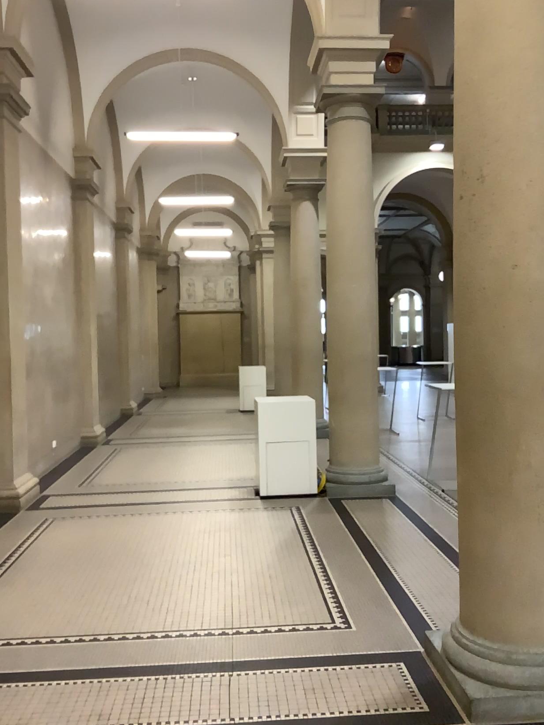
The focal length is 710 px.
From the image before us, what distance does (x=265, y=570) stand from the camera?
4962mm

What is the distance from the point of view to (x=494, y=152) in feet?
10.3

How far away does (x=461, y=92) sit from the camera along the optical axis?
10.7 feet

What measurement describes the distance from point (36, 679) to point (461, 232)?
2981mm

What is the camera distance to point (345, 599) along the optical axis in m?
4.39

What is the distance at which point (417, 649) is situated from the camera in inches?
146

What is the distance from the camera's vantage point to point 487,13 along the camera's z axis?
3114 millimetres

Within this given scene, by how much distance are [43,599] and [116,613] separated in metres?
0.57

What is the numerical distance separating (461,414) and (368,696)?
4.43 feet

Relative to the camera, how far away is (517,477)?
125 inches

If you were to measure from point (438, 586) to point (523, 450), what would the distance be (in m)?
1.70

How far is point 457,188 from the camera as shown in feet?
10.9

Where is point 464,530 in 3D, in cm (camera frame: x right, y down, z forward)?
(89, 78, 331)

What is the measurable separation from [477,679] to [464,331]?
1.54 m

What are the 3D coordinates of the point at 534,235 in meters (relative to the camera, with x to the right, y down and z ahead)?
(1.16, -0.56, 3.12)

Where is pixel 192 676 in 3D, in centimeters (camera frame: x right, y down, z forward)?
(-39, 154, 353)

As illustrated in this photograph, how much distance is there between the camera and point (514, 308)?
3.16 meters
